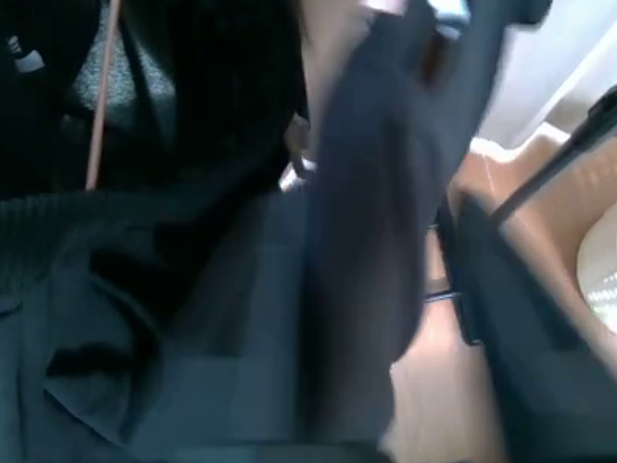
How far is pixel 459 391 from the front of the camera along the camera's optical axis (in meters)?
1.110

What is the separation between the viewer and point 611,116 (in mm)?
395

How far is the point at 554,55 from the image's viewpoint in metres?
0.750

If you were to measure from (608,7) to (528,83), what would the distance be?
180 mm

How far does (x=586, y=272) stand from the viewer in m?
1.073

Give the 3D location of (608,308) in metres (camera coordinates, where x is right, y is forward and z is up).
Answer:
(0.611, 1.008, -0.157)

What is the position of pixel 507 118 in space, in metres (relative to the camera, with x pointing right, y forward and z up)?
(0.372, 0.932, 0.212)

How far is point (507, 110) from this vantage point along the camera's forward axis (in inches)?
35.68

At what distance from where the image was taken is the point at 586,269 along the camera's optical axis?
1073 millimetres

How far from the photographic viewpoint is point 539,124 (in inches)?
38.91

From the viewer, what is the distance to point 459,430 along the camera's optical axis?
1.099 m

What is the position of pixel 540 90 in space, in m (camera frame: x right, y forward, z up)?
(0.401, 0.855, 0.245)

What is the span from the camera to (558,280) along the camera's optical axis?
113.7 cm
